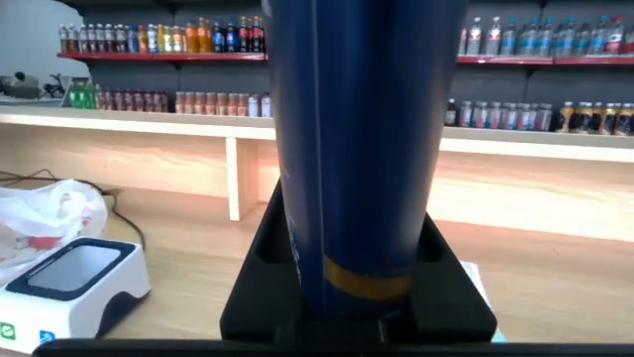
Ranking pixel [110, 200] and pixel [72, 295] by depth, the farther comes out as pixel [110, 200].
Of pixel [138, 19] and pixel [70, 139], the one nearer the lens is pixel [70, 139].
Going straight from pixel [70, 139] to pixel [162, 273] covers 54.1cm.
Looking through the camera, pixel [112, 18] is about 219.0cm away.
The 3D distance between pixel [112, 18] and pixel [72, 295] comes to 252.7cm.
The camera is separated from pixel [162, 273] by 44.8cm.
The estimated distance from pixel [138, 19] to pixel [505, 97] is 238.3cm.
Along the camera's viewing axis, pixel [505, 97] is 182.9cm out.
